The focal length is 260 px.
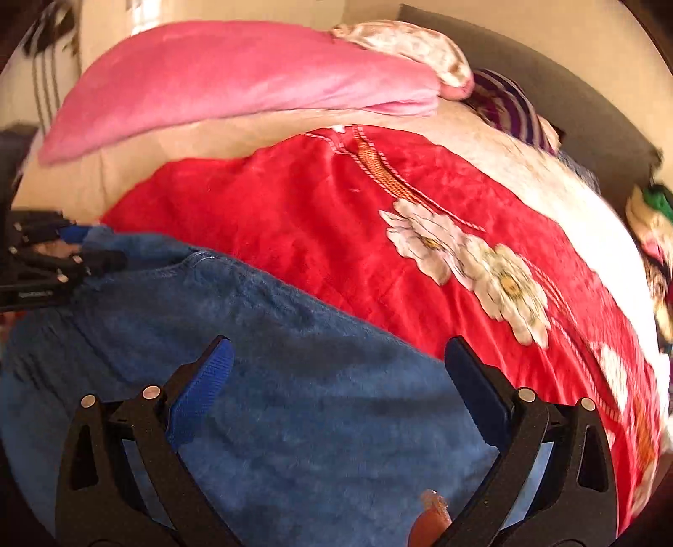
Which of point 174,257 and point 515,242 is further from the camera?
point 515,242

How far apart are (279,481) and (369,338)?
95 mm

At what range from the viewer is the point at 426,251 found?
8.79 inches

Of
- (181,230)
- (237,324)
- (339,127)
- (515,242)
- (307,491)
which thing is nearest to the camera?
(307,491)

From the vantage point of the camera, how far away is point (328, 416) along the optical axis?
117 mm

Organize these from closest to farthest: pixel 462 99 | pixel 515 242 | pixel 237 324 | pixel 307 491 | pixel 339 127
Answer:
pixel 307 491 < pixel 237 324 < pixel 515 242 < pixel 339 127 < pixel 462 99

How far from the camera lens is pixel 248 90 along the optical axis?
0.380 meters

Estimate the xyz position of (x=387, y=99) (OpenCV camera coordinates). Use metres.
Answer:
(0.123, -0.400, 0.513)

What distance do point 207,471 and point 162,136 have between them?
0.467m

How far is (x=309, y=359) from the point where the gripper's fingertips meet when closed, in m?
0.019

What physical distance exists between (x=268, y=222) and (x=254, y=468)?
16.7cm

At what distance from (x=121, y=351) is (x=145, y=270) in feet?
0.195

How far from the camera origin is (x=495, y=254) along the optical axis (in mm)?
245

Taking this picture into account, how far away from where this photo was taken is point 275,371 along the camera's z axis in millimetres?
125

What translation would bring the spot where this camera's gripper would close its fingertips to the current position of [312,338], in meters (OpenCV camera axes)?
(-0.013, 0.001, 0.008)

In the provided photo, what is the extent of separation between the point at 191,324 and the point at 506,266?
0.288 m

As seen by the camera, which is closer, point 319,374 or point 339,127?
point 319,374

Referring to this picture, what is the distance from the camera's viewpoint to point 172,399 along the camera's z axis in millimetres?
61

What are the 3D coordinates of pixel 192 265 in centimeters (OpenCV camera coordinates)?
(-9.2, -0.2, 14.9)

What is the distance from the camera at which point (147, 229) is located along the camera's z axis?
0.182m

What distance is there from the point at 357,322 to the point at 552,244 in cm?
35.3

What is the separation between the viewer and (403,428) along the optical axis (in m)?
0.117

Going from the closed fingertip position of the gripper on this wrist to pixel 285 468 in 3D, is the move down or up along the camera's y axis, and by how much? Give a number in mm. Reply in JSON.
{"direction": "down", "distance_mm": 63}

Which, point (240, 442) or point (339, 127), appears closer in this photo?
point (240, 442)

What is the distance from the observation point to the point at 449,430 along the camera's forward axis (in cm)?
11.7

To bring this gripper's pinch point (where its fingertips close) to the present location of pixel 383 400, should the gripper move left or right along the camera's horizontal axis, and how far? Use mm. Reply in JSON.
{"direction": "right", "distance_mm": 24}

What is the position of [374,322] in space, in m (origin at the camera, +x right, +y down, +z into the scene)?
(0.025, 0.034, 0.163)
